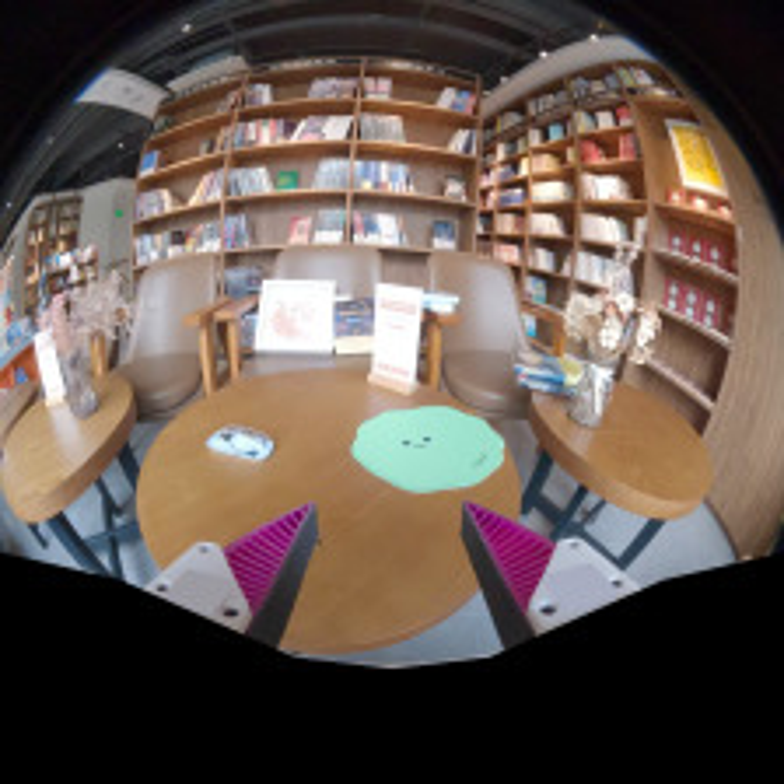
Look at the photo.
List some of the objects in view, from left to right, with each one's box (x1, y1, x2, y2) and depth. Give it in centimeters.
- brown leather chair: [116, 256, 224, 420], 98.2 cm
- small round wooden table: [136, 371, 518, 654], 28.8 cm
- stack of books: [224, 214, 252, 248], 167.2 cm
- stack of books: [228, 168, 273, 196], 148.7 cm
- framed picture: [256, 280, 336, 354], 109.9 cm
- green placemat: [350, 406, 504, 494], 47.5 cm
- stack of books: [354, 210, 410, 245], 184.2 cm
- stack of books: [354, 161, 413, 192], 163.1 cm
- white sign stand: [368, 284, 424, 396], 60.0 cm
- brown leather chair: [427, 252, 528, 416], 125.8 cm
- stack of books: [514, 350, 584, 396], 71.3 cm
- glass vase: [567, 364, 612, 427], 53.8 cm

